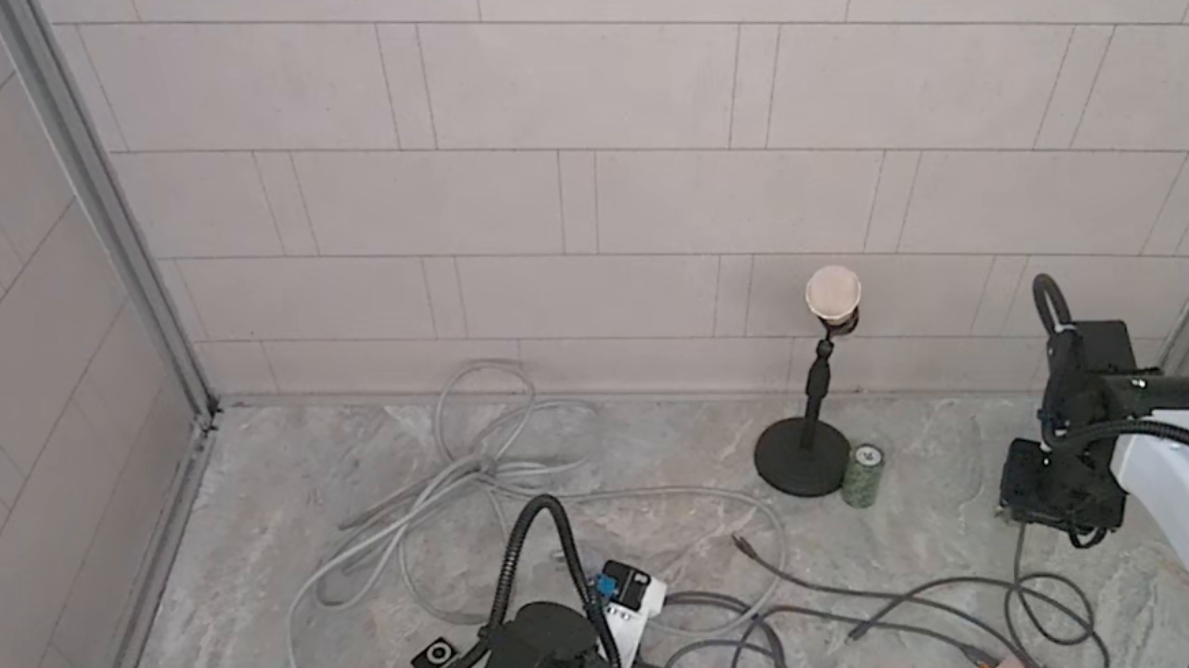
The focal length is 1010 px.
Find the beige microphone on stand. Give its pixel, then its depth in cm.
(802, 458), 113.8 cm
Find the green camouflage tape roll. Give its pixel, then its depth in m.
(865, 465), 1.067 m
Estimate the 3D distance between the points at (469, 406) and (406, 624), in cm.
30.1
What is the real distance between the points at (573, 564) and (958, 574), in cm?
49.8
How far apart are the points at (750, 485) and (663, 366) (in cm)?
19.4
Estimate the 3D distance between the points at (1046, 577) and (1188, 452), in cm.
42.2
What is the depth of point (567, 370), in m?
1.222
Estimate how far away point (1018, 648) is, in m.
0.962
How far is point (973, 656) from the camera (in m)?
0.984
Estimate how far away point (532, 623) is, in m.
0.666
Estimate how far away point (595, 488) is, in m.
1.127
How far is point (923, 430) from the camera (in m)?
1.185
